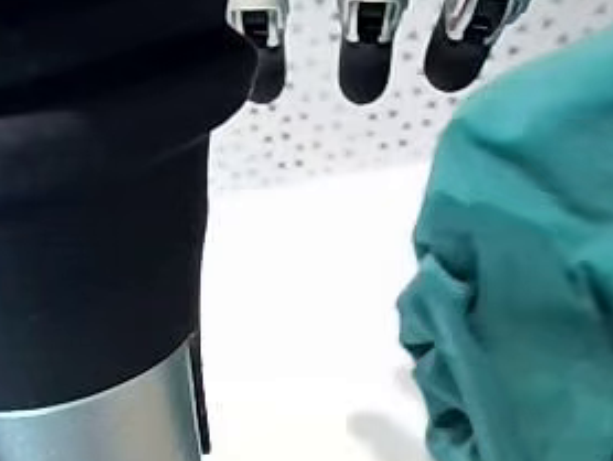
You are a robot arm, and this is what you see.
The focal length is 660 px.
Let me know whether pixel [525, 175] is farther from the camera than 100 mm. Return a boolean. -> True
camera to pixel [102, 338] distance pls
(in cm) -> 6
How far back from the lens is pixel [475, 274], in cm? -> 21
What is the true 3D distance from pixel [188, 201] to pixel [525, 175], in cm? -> 18
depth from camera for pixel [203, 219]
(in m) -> 0.07
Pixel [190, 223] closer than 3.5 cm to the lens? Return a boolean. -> False
